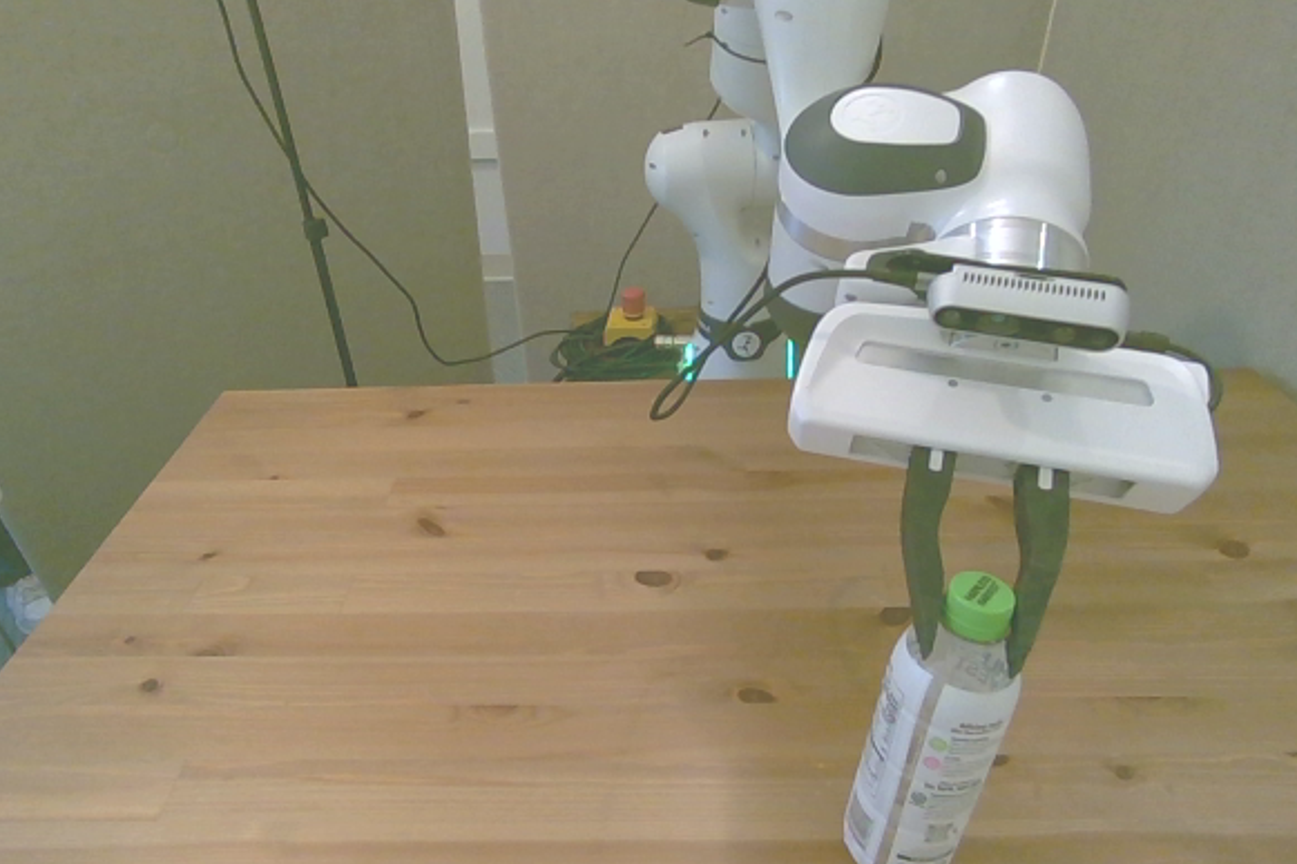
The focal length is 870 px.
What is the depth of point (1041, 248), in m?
0.435
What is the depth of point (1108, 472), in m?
0.405
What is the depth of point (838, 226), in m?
0.489
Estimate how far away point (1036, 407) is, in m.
0.421
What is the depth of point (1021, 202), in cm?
45.3
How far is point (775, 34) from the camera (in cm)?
62.6
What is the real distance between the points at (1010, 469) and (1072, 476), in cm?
3.3
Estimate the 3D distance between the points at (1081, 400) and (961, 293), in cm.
7.7
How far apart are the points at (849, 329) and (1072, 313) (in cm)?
10.6
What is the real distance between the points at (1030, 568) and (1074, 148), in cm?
23.9
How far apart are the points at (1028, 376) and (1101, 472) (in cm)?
5.8
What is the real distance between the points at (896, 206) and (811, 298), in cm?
9.0
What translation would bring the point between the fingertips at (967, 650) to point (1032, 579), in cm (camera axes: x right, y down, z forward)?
2.9, -3.2, 0.0
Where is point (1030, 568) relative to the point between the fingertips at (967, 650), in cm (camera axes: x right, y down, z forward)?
2.9, -3.7, 0.3
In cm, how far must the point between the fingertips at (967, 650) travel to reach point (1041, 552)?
5.6
